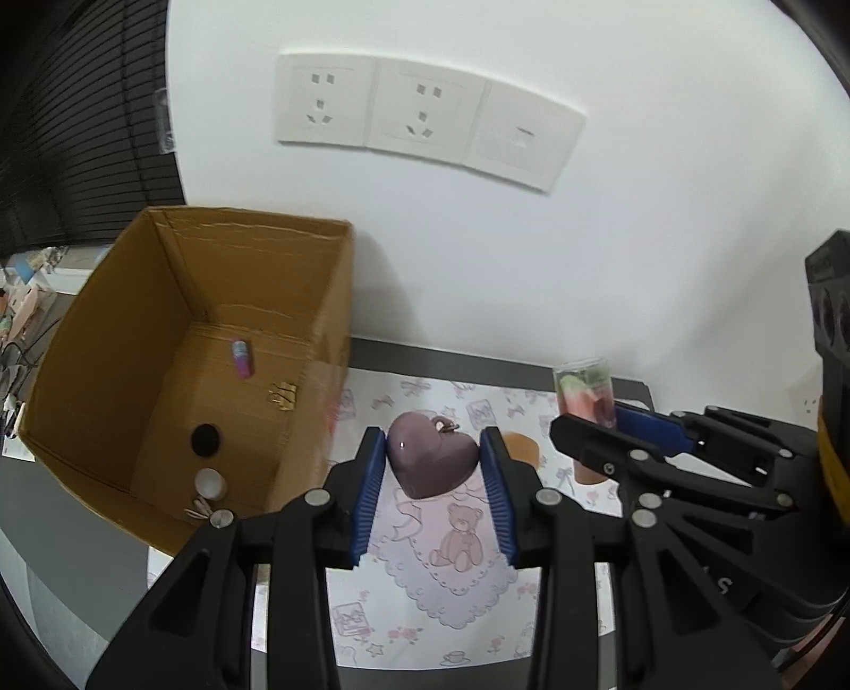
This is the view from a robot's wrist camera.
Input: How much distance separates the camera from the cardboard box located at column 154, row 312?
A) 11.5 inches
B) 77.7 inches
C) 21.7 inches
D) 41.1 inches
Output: A)
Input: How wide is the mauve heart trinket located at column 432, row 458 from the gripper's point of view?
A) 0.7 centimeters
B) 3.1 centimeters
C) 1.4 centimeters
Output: B)
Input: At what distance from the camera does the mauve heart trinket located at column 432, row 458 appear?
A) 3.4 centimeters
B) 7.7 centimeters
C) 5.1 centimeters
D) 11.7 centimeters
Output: D)
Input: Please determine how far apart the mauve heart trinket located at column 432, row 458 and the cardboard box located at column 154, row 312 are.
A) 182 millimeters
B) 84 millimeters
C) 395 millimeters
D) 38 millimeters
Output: C)
